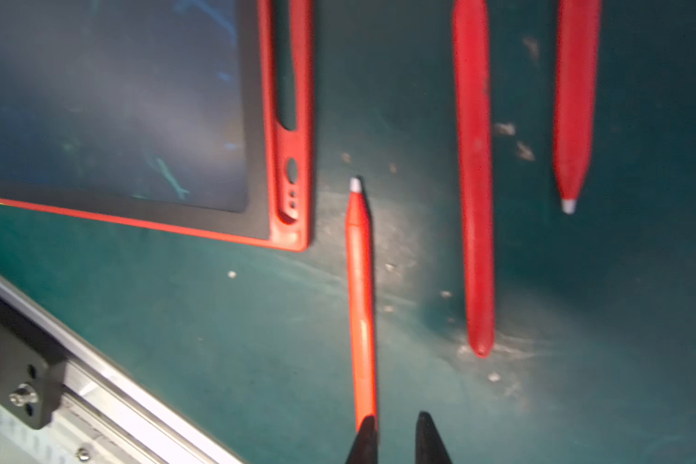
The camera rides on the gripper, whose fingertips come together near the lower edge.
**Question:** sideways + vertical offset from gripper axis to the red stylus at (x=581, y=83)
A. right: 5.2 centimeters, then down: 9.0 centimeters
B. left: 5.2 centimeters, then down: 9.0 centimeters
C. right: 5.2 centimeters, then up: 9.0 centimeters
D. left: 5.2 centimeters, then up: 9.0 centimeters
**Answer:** C

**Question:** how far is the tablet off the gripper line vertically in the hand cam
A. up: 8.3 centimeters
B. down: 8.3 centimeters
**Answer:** A

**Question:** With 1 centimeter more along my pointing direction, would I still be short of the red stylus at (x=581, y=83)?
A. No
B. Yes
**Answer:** B

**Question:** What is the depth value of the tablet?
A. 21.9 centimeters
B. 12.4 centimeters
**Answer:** B

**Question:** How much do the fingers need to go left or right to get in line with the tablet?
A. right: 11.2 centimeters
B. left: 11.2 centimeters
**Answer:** B

